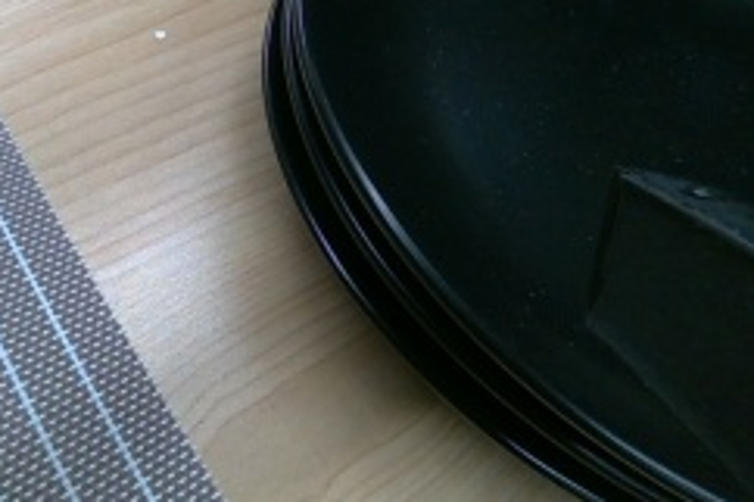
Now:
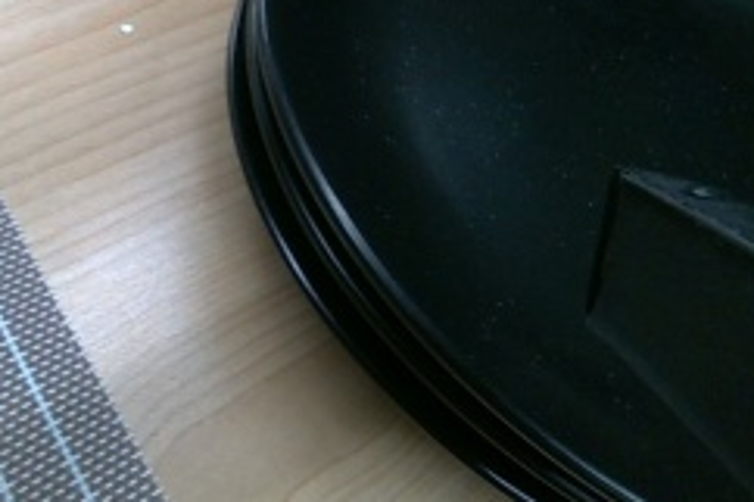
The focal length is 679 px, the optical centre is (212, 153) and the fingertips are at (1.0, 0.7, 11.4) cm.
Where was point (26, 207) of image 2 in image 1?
[71, 207]
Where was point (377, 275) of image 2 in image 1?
[419, 265]
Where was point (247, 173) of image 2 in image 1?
[286, 171]
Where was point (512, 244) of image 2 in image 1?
[541, 238]
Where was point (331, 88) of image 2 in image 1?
[365, 90]
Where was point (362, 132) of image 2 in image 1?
[395, 131]
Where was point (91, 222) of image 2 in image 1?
[133, 221]
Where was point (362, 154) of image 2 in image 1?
[396, 152]
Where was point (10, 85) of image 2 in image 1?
[51, 90]
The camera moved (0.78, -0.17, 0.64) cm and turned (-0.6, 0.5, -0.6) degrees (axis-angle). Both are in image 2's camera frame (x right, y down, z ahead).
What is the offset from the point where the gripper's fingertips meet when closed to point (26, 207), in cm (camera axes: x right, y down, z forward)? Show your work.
Same point in image 1: (71, 207)
Lens distortion: small
With the camera's turn undone = (71, 207) rotated by (0.6, -0.5, 0.6) degrees = (64, 198)
Shift in x = 64 - 26 = 38 px
Pixels from centre = 64 - 212 = -148 px
Depth = (focal length × move right - pixels from centre × move ahead) / shift = (679 × 0.78 - (-148) × 0.64) / 38 = (529.62 - (-94.72)) / 38 = 624.34 / 38 = 16.4 cm
Right of the camera = (x - centre x) × depth / focal length = (26 - 212) × 16.4 / 679 = -4.5 cm
Down from the camera = (y - centre y) × depth / focal length = (207 - 153) × 16.4 / 679 = 1.3 cm
From the fingertips = (right, down, depth) - fingertips = (-4.5, 1.3, 16.4) - (1.0, 0.7, 11.4) = (-5.5, 0.6, 5.0) cm
Would closing now pinch that exact spot? no
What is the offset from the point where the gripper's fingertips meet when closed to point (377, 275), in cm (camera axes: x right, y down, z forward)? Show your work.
Same point in image 1: (419, 265)
Lens distortion: small
With the camera's turn undone = (419, 265) rotated by (0.6, -0.5, 0.6) degrees = (411, 260)
Shift in x = 411 - 377 = 34 px
Pixels from centre = 411 - 212 = 199 px
Depth = (focal length × move right - pixels from centre × move ahead) / shift = (679 × 0.78 - 199 × 0.64) / 34 = (529.62 - 127.36) / 34 = 402.26 / 34 = 11.8 cm
Right of the camera = (x - centre x) × depth / focal length = (377 - 212) × 11.8 / 679 = 2.9 cm
Down from the camera = (y - centre y) × depth / focal length = (275 - 153) × 11.8 / 679 = 2.1 cm
From the fingertips = (right, down, depth) - fingertips = (2.9, 2.1, 11.8) - (1.0, 0.7, 11.4) = (1.9, 1.4, 0.4) cm
Would closing now pinch that exact spot? maybe
